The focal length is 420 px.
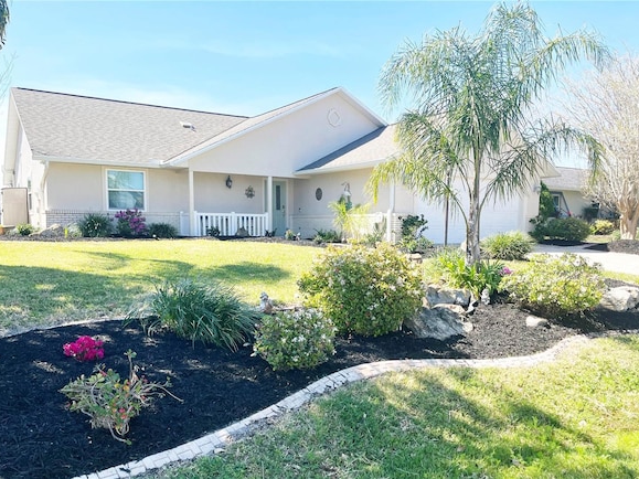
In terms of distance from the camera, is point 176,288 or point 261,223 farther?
point 261,223

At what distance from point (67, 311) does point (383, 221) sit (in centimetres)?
1046

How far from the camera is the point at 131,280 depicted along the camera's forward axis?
24.2 feet

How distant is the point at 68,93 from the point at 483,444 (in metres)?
21.4

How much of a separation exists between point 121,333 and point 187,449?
2164 millimetres

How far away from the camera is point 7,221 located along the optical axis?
60.0ft

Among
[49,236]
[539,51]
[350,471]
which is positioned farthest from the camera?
[49,236]

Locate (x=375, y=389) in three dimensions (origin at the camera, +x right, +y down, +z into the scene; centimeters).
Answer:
(50, 134, 373)

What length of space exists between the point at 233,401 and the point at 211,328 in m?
1.13

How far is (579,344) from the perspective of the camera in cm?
503

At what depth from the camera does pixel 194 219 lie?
15767mm

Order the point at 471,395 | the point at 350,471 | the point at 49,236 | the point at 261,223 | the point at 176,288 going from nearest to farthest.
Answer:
1. the point at 350,471
2. the point at 471,395
3. the point at 176,288
4. the point at 49,236
5. the point at 261,223

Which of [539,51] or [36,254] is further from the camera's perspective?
[36,254]

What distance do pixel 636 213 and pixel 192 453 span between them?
62.9ft

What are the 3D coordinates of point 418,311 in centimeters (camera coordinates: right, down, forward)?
(128, 93, 537)

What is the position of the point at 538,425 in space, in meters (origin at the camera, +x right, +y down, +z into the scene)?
(1.83, 1.55, 3.46)

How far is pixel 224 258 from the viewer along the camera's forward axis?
982 centimetres

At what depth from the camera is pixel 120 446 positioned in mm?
2803

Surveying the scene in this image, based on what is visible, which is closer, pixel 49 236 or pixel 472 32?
pixel 472 32

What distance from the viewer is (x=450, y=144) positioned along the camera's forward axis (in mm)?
6610

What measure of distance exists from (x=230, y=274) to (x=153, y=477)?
5.78 metres

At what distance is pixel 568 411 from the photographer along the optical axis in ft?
12.1

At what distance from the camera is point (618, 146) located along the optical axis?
1578 cm
